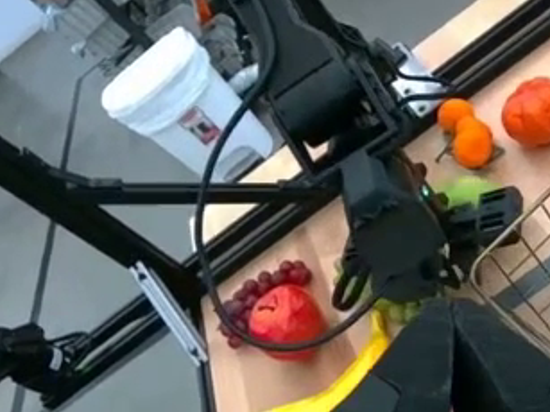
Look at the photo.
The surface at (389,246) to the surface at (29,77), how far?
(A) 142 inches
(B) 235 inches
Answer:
B
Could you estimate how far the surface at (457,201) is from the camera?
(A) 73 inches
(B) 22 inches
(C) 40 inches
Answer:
B
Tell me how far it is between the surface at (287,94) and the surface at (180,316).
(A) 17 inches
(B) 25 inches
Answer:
A
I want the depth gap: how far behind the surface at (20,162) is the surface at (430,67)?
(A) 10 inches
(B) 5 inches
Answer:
B
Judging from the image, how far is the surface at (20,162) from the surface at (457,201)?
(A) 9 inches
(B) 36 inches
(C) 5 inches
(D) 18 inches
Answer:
D
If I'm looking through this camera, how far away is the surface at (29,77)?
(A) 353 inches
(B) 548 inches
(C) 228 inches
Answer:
C
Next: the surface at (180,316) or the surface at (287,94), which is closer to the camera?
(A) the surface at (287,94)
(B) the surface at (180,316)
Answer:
A
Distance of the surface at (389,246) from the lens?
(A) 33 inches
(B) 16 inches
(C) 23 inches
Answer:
B
